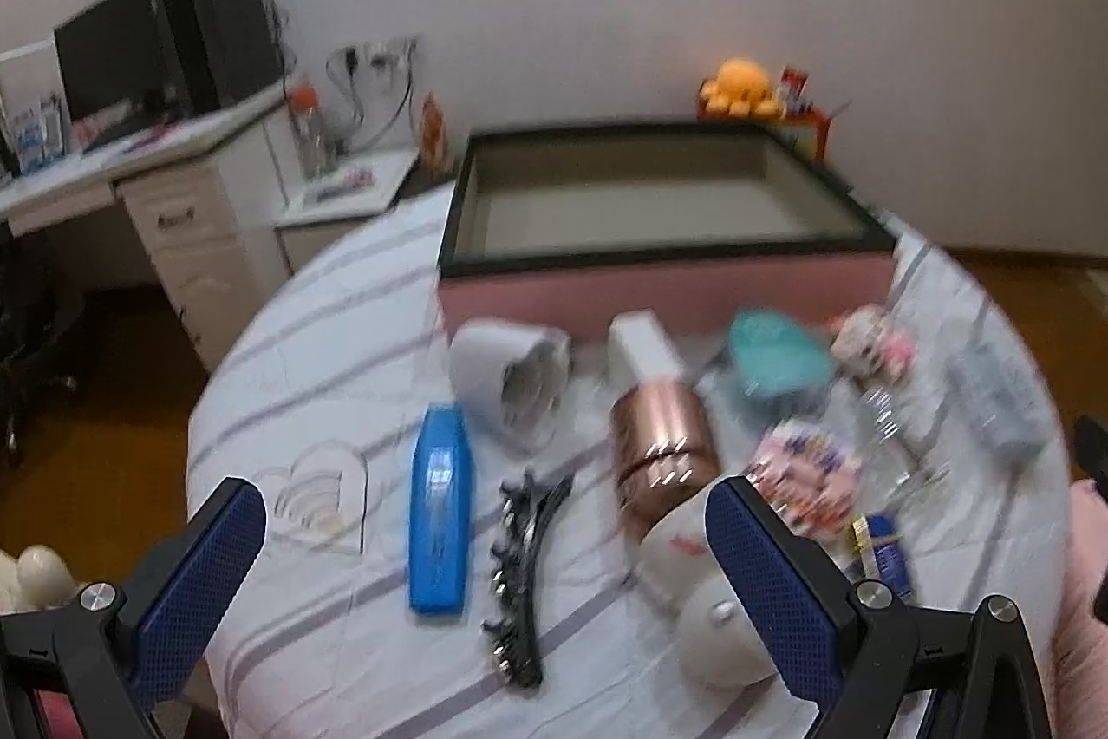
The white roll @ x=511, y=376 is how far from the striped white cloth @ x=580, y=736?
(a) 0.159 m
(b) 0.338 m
(a)
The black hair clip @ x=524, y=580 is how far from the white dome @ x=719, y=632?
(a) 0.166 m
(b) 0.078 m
(b)
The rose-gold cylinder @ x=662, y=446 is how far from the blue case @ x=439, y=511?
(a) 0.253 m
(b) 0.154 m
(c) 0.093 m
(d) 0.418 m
(c)
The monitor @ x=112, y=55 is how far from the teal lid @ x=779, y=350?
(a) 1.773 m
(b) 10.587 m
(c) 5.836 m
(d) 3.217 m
(a)
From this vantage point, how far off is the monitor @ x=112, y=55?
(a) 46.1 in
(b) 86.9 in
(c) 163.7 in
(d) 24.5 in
(a)
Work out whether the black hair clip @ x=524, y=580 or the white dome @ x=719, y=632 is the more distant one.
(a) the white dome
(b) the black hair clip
(b)
